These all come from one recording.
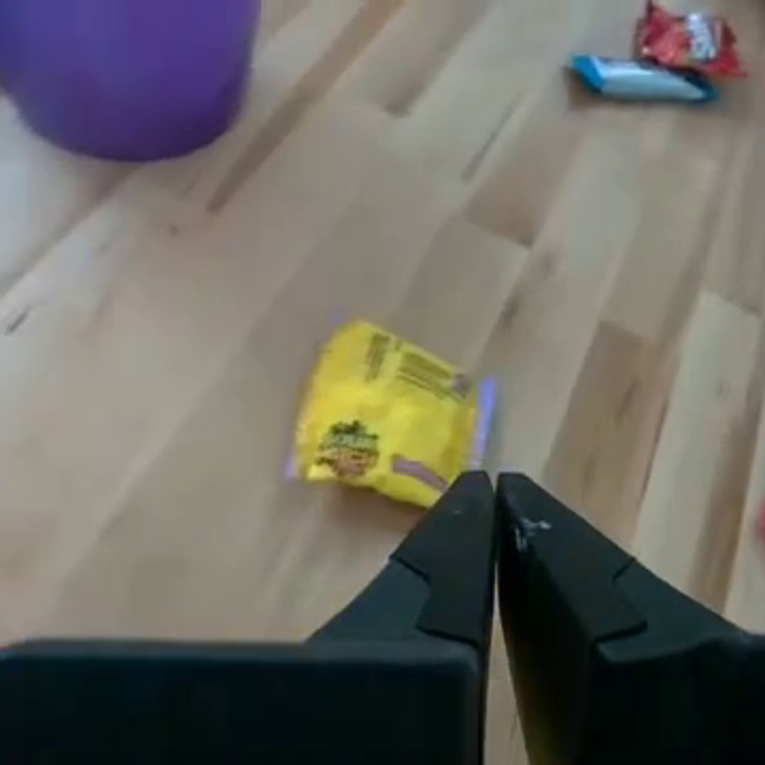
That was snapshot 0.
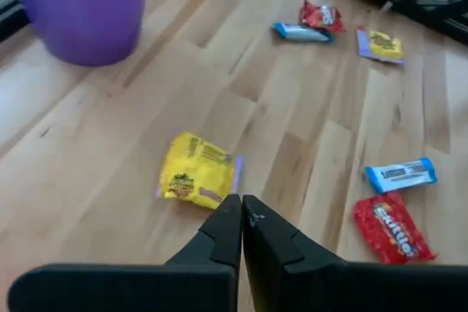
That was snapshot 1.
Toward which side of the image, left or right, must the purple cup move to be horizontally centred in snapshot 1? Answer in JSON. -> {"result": "right"}
